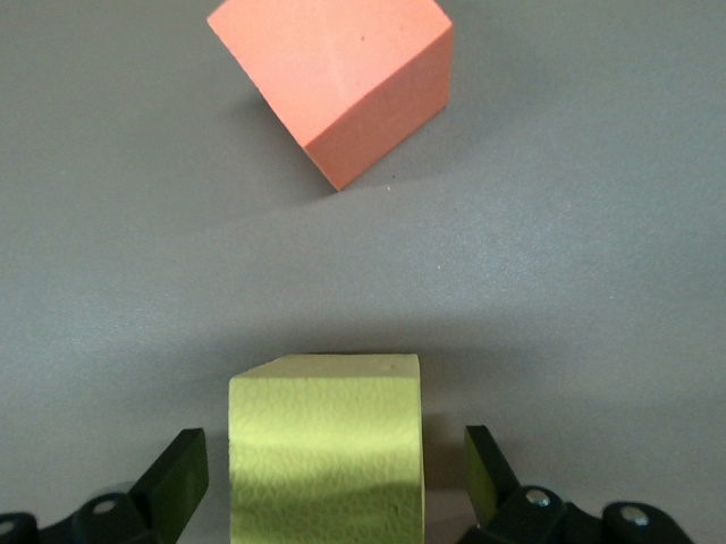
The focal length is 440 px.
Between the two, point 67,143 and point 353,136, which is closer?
point 353,136

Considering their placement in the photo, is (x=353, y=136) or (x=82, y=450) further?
(x=82, y=450)

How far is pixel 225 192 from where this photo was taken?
0.676 feet

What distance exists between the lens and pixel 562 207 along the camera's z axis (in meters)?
0.184

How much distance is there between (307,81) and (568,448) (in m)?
0.172

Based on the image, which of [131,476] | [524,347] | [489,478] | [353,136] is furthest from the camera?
[131,476]

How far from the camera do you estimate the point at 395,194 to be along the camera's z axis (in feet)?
0.640

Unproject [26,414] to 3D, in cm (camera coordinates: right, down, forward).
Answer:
(-16.5, 6.8, 21.2)

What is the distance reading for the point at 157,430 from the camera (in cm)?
20.2

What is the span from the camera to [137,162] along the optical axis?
214mm

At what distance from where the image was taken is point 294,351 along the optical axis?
0.196m

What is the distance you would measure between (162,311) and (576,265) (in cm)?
18.6

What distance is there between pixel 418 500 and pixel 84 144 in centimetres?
22.4

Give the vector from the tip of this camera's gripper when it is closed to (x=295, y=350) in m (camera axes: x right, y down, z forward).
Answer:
(-0.020, -0.025, 0.032)

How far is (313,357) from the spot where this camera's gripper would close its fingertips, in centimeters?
3.4

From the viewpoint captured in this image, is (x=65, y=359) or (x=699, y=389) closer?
(x=699, y=389)

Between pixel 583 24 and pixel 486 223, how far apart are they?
97mm

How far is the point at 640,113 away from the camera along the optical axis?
182 millimetres

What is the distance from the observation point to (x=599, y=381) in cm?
17.7

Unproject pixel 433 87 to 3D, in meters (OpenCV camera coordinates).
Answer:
(0.027, -0.073, 0.171)

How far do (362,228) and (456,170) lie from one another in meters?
0.048

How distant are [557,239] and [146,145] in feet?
0.643

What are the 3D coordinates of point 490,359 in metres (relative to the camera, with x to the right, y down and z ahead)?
(0.052, 0.036, 0.184)

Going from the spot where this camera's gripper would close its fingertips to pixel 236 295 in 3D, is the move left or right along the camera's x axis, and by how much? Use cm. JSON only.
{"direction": "left", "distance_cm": 4.8}

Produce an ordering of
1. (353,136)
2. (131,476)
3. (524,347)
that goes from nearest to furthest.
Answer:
1. (353,136)
2. (524,347)
3. (131,476)

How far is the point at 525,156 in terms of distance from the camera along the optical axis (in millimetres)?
188

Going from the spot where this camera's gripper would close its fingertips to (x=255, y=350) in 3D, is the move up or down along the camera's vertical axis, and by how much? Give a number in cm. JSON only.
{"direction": "up", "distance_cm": 2.5}
